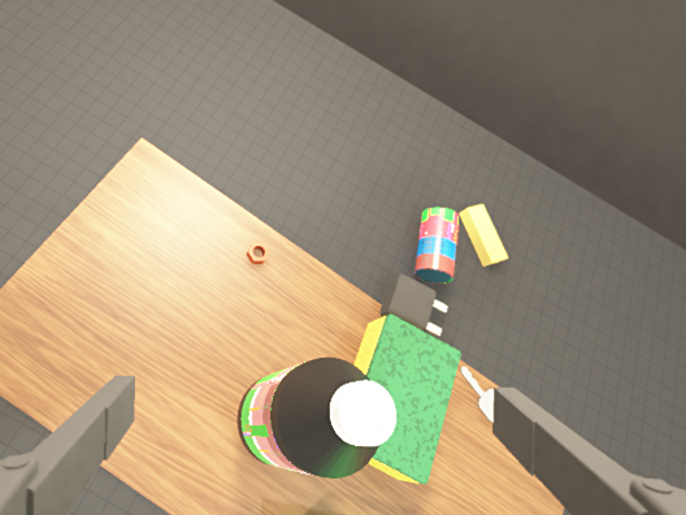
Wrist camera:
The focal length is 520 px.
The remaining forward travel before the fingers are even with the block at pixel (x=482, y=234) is 34.0 cm.
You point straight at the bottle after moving 0.8 cm right and 5.1 cm down.
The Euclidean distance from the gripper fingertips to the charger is 29.9 cm.
